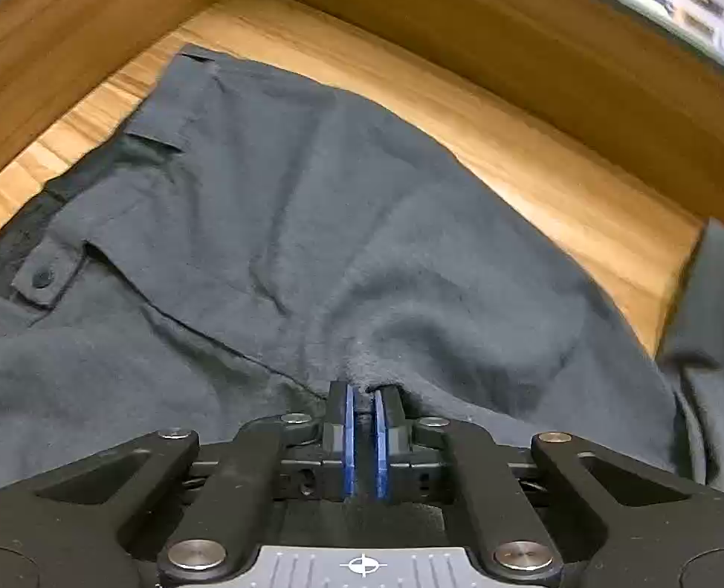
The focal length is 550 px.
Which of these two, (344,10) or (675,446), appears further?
(344,10)

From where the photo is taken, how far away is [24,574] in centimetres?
5.0

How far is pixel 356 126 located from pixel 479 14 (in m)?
0.149

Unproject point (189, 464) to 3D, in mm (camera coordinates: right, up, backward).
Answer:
(-29, -29, -88)

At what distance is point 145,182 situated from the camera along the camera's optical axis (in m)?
0.323

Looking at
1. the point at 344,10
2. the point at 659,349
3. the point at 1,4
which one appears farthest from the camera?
the point at 344,10

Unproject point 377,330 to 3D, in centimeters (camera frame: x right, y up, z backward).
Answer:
(0.8, -1.8, -28.2)

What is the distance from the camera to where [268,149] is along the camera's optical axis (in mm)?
345

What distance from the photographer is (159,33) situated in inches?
16.33

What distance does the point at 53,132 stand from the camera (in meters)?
0.360

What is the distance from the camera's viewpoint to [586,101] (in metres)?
0.404

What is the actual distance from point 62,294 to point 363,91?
0.897ft

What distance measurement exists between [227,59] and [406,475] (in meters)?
0.350

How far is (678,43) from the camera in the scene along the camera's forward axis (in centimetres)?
32.4

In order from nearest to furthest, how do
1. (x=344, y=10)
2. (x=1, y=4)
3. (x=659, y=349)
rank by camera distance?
(x=1, y=4), (x=659, y=349), (x=344, y=10)

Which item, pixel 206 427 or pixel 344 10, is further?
pixel 344 10

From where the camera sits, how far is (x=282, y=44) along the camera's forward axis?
1.438 ft

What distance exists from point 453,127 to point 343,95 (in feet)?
0.335

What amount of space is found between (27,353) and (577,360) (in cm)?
30.4

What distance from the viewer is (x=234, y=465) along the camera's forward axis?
0.083 meters

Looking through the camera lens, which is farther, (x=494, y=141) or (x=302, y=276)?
(x=494, y=141)

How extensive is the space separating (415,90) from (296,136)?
0.135 meters

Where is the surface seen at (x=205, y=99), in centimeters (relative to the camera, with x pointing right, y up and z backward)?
(-10.6, 13.0, -35.2)
